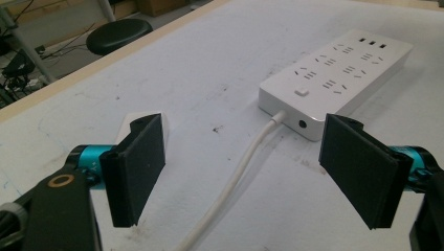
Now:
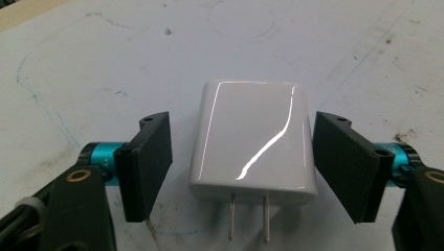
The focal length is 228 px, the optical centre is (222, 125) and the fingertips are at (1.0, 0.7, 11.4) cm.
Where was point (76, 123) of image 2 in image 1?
[69, 143]
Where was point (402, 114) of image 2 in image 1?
[220, 120]
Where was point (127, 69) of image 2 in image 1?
[95, 117]
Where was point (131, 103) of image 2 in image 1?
[97, 132]
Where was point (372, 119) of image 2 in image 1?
[206, 124]
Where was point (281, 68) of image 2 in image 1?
[170, 107]
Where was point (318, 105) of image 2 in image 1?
[182, 121]
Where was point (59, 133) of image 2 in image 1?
[59, 148]
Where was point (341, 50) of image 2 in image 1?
[201, 96]
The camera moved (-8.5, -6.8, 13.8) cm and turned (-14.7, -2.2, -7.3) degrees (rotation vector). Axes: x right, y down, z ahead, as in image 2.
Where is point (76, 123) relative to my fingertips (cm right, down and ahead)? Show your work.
Same point in image 1: (69, 143)
Lens distortion: small
Without the rotation = (69, 143) rotated by (14.7, 2.2, 7.3) degrees = (81, 65)
Parallax in y = 65 − 123 = -58 px
Pixels from centre = 65 − 125 = -60 px
Depth = (focal length × move down − pixels from centre × move ahead) ÷ parallax = (228 × (-6.8) − (-60) × 13.8) ÷ (-58) = (-1550.4 − (-828)) ÷ (-58) = -722.4 ÷ (-58) = 12.5 cm
Right of the camera = (x − centre x) × depth ÷ focal length = (76 − 222) × 12.5 ÷ 228 = -8.0 cm
Down from the camera = (y − centre y) × depth ÷ focal length = (123 − 125) × 12.5 ÷ 228 = -0.1 cm
From the fingertips = (right, down, depth) − fingertips = (-8.0, -0.1, 12.5) − (1.0, 0.7, 11.4) = (-9.0, -0.8, 1.1) cm
Between the fingers? no
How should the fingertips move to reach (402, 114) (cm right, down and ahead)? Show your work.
Same point in image 1: (220, 120)
Lens distortion: small
Without the rotation = (220, 120) rotated by (14.7, 2.2, 7.3) degrees = (233, 60)
Parallax in x = 233 − 402 = -169 px
Pixels from centre = 233 − 222 = 11 px
Depth = (focal length × move right − pixels from centre × move ahead) ÷ parallax = (228 × (-8.5) − 11 × 13.8) ÷ (-169) = (-1938 − 151.8) ÷ (-169) = -2089.8 ÷ (-169) = 12.4 cm
Right of the camera = (x − centre x) × depth ÷ focal length = (402 − 222) × 12.4 ÷ 228 = 9.8 cm
Down from the camera = (y − centre y) × depth ÷ focal length = (114 − 125) × 12.4 ÷ 228 = -0.6 cm
From the fingertips = (right, down, depth) − fingertips = (9.8, -0.6, 12.4) − (1.0, 0.7, 11.4) = (8.8, -1.3, 1.0) cm
Between the fingers? no
